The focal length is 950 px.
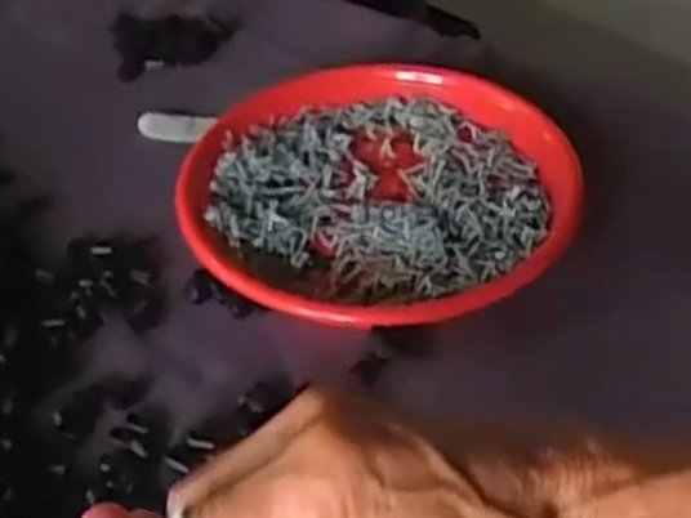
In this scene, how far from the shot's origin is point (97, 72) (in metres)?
0.732

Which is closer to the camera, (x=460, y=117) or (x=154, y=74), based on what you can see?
(x=460, y=117)

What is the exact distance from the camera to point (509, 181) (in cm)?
60.1

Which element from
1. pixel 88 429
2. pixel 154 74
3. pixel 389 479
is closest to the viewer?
pixel 389 479

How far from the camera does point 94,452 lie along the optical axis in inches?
18.44

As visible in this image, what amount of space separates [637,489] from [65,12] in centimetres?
68.4

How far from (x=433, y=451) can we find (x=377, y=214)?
334 millimetres

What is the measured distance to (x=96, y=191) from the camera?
61.9 cm

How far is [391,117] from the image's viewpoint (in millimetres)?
657

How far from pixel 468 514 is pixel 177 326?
317 millimetres

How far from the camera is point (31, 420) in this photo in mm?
482

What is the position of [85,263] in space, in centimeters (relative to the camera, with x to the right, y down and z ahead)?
(-15.3, 0.3, 56.5)

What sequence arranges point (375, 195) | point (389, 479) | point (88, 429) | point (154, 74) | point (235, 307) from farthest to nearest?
1. point (154, 74)
2. point (375, 195)
3. point (235, 307)
4. point (88, 429)
5. point (389, 479)

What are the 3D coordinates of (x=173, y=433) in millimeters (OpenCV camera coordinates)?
(-86, 87, 475)

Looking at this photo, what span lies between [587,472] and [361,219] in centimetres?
32.9

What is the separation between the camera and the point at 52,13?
2.633 ft

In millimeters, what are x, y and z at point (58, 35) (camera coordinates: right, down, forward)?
(-234, -182, 780)

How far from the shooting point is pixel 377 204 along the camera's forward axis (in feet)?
1.918

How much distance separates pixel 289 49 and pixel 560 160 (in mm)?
267

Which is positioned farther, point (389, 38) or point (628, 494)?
point (389, 38)

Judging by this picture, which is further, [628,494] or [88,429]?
[88,429]

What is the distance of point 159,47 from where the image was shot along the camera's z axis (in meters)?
0.739

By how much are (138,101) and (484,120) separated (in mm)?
252
